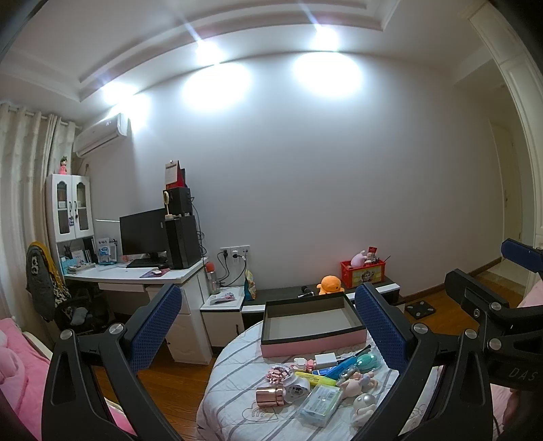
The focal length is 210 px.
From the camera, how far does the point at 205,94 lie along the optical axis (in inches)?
63.13

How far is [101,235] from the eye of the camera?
70.54 inches

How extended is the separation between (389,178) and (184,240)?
1734mm

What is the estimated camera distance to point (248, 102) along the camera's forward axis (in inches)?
62.51

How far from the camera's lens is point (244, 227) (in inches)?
65.61

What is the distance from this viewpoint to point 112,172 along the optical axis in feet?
5.647

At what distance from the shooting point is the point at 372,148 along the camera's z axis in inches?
61.10

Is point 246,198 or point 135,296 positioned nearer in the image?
point 246,198

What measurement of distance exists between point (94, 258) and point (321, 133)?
2683 millimetres

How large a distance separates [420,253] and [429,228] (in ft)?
0.855

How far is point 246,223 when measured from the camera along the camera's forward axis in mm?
1662

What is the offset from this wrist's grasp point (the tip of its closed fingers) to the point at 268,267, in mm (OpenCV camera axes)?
(17, 330, 1549)

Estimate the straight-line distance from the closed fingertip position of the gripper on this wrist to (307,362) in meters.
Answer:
0.407

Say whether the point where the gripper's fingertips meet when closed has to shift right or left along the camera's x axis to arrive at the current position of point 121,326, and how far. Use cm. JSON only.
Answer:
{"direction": "left", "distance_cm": 6.2}

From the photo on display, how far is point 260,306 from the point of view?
1399mm

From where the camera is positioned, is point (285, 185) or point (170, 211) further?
point (285, 185)

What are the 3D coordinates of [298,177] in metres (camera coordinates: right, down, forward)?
(0.252, -0.363, 1.610)

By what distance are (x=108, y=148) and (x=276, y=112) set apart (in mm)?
1829

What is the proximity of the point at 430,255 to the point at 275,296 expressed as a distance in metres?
1.574

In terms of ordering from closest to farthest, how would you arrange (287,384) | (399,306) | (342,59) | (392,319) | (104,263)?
(392,319), (287,384), (399,306), (342,59), (104,263)

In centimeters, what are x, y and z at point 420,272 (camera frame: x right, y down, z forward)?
(151.8, 48.6, 159.7)

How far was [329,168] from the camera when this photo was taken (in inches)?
62.63

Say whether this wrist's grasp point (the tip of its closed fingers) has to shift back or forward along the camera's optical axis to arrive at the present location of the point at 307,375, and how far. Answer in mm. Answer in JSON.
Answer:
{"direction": "forward", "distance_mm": 222}

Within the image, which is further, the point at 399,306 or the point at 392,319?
the point at 399,306

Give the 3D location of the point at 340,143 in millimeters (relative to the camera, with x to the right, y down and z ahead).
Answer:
(618, -661, 1568)

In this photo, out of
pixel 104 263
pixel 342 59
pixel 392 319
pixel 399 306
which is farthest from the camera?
pixel 104 263

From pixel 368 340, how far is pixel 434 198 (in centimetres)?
182.6
